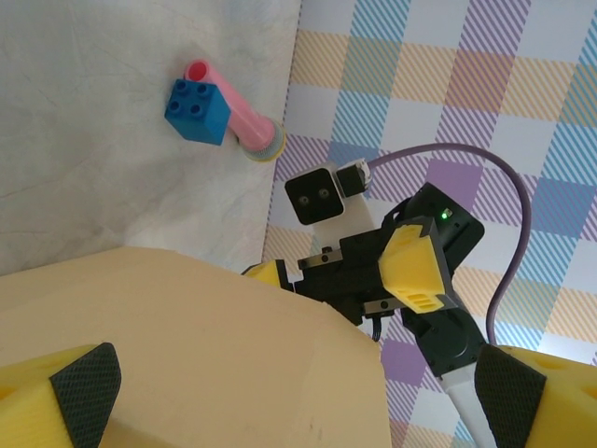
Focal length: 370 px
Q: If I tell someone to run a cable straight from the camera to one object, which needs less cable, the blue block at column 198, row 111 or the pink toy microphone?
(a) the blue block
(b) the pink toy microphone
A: a
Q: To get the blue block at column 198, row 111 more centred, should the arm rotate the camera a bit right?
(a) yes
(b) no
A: b
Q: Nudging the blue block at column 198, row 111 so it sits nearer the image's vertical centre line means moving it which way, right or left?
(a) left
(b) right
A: b
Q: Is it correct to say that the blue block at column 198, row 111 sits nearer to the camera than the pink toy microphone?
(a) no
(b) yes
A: b
